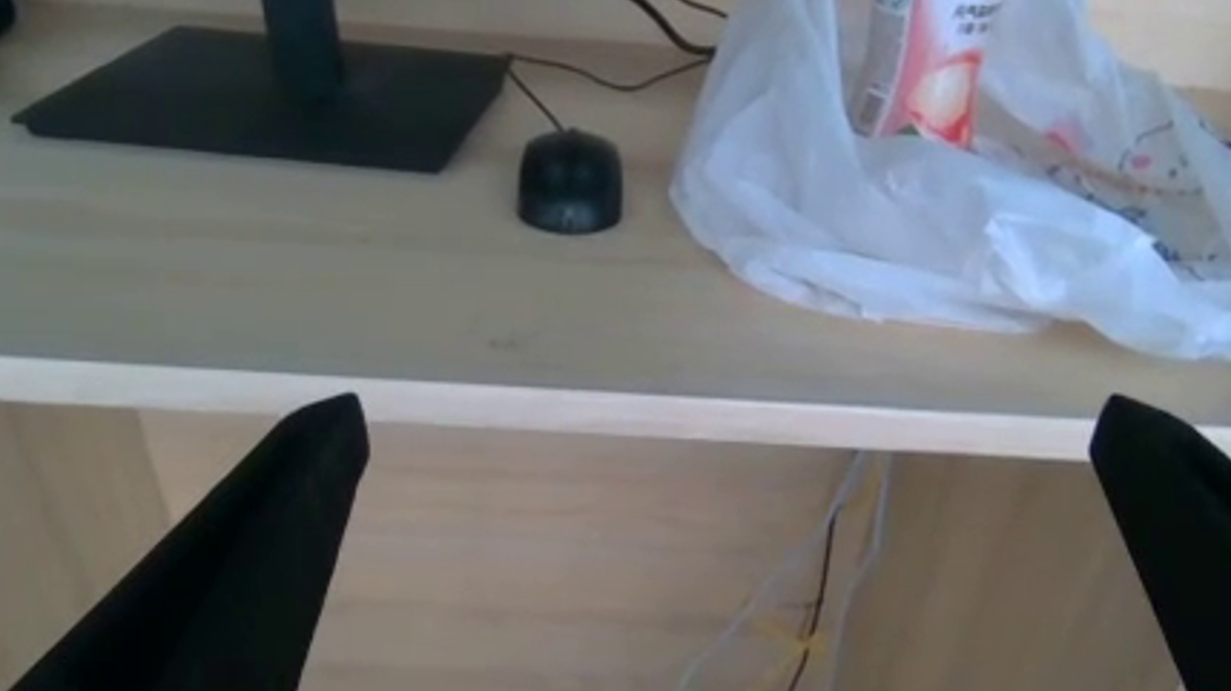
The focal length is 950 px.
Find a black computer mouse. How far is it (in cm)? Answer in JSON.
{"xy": [569, 202], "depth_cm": 45.2}
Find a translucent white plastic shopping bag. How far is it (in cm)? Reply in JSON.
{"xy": [1100, 225], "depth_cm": 34.3}
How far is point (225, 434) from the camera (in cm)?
93.0
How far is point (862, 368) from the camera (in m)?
0.375
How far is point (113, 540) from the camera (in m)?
0.884
